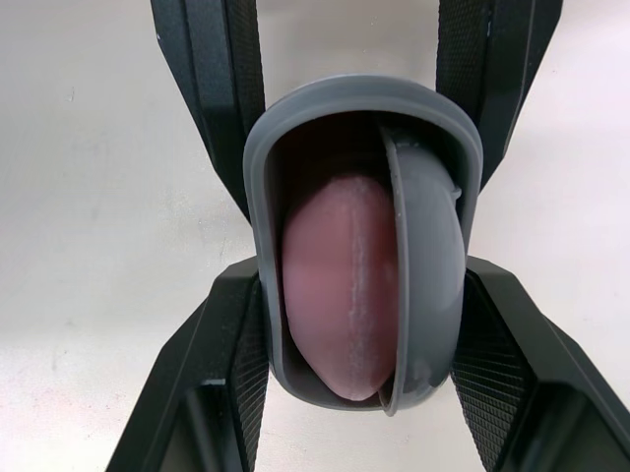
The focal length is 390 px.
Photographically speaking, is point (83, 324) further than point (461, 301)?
Yes

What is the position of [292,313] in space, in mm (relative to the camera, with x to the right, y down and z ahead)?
(-4, 13, 67)

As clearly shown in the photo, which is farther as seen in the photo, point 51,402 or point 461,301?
point 51,402

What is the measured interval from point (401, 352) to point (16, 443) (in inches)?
6.15

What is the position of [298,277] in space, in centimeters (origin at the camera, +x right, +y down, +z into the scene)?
(-0.3, 0.7, 6.5)

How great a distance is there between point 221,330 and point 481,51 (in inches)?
2.58

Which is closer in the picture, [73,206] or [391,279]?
[391,279]

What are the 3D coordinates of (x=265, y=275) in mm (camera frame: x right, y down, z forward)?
(-10, 7, 70)

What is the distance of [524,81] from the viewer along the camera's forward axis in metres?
0.069

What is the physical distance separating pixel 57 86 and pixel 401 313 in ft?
0.479

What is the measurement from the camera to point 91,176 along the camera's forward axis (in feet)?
0.448

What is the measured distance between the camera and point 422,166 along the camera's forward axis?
62 mm

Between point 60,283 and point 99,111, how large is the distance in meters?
0.063

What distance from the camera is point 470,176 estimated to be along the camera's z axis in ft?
0.223

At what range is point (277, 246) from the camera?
0.231 feet

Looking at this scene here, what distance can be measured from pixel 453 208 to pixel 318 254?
2.3 centimetres

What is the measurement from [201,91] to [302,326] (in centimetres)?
4.4

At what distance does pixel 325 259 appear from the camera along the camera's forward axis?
0.061 metres

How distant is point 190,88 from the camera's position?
2.65 inches

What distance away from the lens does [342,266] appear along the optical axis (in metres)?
0.060

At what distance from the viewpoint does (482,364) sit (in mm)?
67
